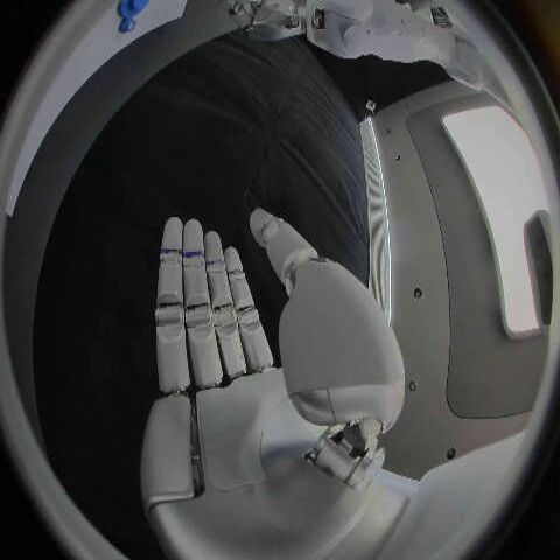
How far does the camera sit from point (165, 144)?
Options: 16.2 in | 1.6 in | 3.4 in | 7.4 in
16.2 in

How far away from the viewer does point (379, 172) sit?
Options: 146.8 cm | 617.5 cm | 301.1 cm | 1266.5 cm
146.8 cm

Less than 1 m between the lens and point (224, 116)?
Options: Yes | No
Yes

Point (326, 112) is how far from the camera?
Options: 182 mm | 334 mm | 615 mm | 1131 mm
1131 mm

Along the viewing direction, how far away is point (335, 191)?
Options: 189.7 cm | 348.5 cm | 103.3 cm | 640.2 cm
103.3 cm

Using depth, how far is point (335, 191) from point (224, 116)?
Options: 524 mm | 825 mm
825 mm

